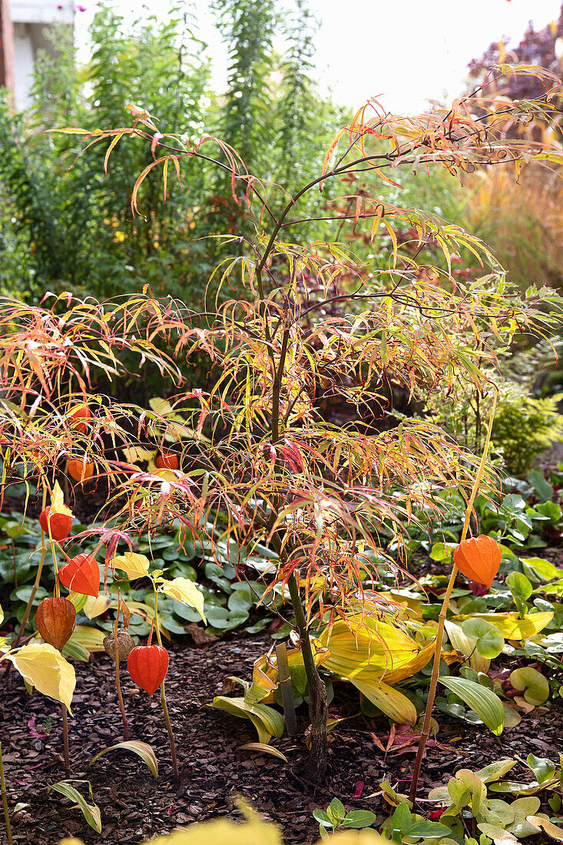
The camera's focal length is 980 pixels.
How wide is the brown papery lantern pod seen at 56,621 where the fingers would close on it, in metres? No need to be exact. 0.04 m
How wide is the orange lantern flower seen at 148,666 where the fingers would close on it, in metres? No need to be exact. 0.04 m
How wide is the broad yellow leaf seen at 375,651 where the fingers would close on it, in metres? No need to be exact. 0.07 m
What is the length of the orange lantern flower seen at 148,666 at its widest or tallest, whichever is longer, in metres? No need to be exact. 0.07 m
